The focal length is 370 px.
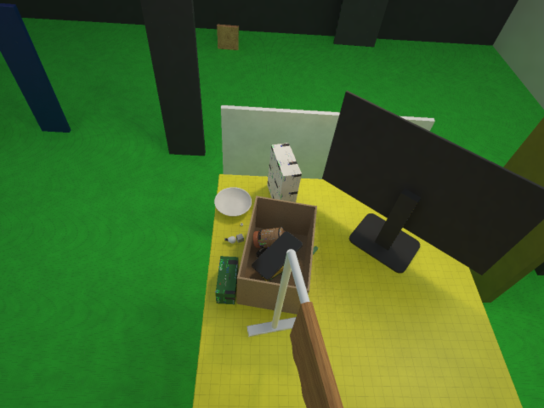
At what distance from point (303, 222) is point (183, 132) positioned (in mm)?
1614

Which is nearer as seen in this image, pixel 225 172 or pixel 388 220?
pixel 388 220

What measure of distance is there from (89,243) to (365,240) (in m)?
1.702

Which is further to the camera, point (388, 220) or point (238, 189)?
point (238, 189)

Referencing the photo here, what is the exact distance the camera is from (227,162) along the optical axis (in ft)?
5.859

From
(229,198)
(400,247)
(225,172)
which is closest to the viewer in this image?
(400,247)

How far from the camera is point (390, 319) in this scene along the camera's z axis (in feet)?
3.769

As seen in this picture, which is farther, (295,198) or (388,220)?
(295,198)

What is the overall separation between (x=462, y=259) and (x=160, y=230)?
69.03 inches

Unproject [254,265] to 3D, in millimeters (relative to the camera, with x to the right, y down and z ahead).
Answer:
(-53, 187, 1120)

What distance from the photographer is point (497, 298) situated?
7.257 feet

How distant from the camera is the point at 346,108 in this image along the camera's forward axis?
42.57 inches

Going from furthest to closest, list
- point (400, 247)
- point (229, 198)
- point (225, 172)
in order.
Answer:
point (225, 172), point (229, 198), point (400, 247)

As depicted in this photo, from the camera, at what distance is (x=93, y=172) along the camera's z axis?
2.582 meters

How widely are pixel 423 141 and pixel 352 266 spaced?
0.485m

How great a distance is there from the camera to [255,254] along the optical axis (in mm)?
1252

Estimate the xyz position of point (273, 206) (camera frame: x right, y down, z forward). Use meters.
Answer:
(0.004, 0.007, 1.216)

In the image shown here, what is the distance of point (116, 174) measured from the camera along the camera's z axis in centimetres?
258.4

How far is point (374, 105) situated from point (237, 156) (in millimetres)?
864

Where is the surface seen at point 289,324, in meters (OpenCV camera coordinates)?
(0.052, 0.359, 1.101)

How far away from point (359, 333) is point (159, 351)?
1.185 metres

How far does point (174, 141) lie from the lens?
8.690ft

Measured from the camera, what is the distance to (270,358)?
3.436ft
